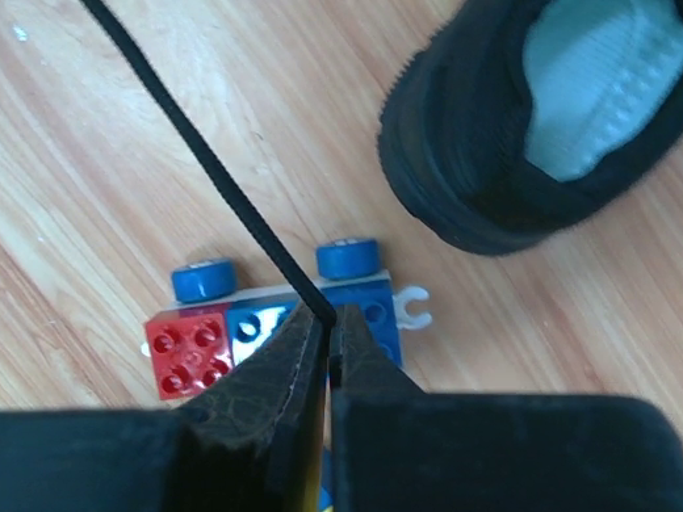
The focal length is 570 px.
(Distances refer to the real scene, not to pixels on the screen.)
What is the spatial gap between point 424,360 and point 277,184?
105 millimetres

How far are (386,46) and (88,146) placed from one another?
0.457ft

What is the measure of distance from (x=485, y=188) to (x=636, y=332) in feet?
0.48

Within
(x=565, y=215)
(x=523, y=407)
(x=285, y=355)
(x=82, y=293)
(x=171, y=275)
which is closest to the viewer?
(x=523, y=407)

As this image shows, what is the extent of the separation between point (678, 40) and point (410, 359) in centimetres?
16.4

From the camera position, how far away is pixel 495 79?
0.478ft

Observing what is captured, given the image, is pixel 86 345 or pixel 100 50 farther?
pixel 86 345

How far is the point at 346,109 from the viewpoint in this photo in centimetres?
24.5

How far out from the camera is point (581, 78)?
0.631ft

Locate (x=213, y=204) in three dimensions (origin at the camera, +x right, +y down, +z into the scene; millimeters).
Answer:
(-57, -23, 254)

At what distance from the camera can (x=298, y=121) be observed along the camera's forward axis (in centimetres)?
24.6

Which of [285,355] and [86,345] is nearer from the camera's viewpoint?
[285,355]

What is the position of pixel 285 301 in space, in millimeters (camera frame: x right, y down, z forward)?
(-21, 17, 215)

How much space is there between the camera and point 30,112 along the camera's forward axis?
251 mm

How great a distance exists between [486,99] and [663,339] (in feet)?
0.57

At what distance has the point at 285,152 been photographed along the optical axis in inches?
9.80

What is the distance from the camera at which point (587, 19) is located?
0.621ft

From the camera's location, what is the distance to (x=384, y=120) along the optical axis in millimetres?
221

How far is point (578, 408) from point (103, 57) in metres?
0.26

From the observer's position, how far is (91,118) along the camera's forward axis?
0.25 m

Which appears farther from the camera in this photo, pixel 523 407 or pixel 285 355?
pixel 285 355

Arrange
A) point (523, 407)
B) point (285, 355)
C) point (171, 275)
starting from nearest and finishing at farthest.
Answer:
1. point (523, 407)
2. point (285, 355)
3. point (171, 275)

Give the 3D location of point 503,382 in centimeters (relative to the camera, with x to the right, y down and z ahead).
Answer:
(7.5, 5.9, 26.1)
